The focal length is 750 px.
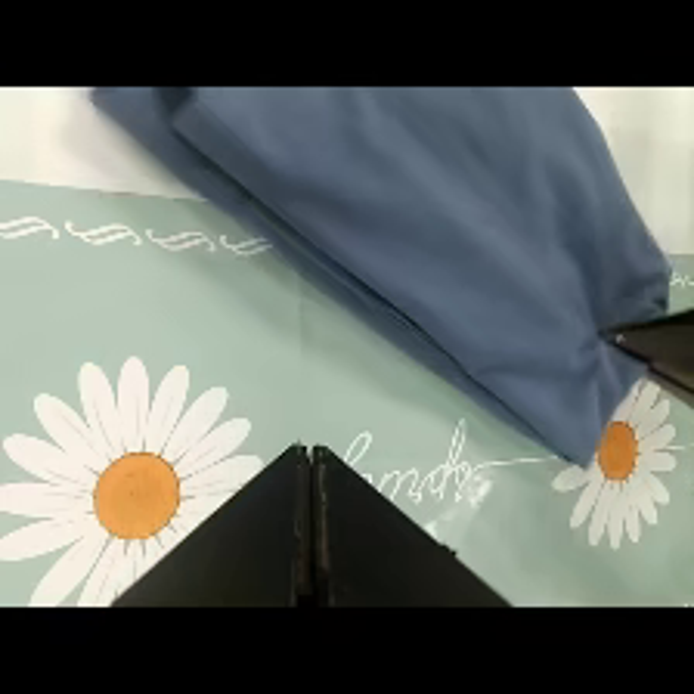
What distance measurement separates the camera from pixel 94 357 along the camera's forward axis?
315 mm

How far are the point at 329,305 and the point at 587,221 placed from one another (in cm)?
19.1

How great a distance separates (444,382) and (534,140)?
159 millimetres

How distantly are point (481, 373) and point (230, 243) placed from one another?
165 millimetres

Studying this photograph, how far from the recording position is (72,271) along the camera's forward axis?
1.021 feet

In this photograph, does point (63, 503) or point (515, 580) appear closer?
point (63, 503)

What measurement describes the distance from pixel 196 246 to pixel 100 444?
9.8 centimetres

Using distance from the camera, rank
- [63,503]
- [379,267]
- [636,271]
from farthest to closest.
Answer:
[636,271] > [379,267] > [63,503]

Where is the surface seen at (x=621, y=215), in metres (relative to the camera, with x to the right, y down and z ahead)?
(0.191, -0.092, 0.476)

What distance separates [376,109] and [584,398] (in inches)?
8.48

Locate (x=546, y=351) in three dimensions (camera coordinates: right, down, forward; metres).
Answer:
(0.133, -0.005, 0.444)

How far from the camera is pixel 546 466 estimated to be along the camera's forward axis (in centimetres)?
45.0

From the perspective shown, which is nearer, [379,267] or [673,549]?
[379,267]

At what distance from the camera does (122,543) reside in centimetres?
31.9

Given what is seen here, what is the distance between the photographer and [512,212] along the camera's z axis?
0.44m

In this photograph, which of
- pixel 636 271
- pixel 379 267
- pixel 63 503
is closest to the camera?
pixel 63 503

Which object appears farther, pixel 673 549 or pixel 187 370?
pixel 673 549

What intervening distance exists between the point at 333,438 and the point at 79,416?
125 millimetres

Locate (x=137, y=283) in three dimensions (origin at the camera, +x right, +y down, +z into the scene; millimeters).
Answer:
(-81, -33, 325)

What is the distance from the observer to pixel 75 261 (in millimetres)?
312

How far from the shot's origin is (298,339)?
0.36 m

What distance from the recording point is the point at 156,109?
33.0 cm

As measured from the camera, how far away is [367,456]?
38.4 centimetres
